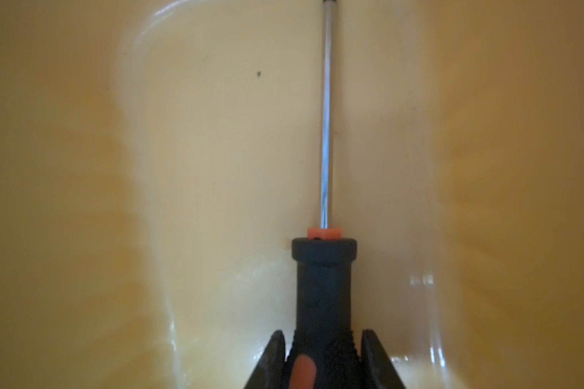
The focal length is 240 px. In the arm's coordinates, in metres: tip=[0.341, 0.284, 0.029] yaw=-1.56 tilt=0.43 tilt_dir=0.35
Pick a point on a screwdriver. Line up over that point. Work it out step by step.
Screwdriver: pixel (324, 277)
Where the gripper would land: (322, 339)
Gap right in the picture ~ 0.002 m
Gap up in the picture ~ 0.026 m
Picture right, in the arm's axes = (cos(yaw), sin(yaw)) = (cos(-1.56), sin(-1.56)) = (0.011, -1.000)
Picture up, in the arm's axes = (-sin(yaw), cos(yaw)) = (1.000, 0.011)
Move = gap right * picture right + gap up * picture up = 0.002 * (0.011, -1.000) + 0.026 * (1.000, 0.011) = (0.026, -0.002) m
Target = tip + move = (0.341, 0.284) + (0.026, -0.002) = (0.367, 0.282) m
Length of the move = sqrt(0.026**2 + (-0.002)**2) = 0.026 m
Lined up already (within 0.02 m)? 0.026 >= 0.02, so no
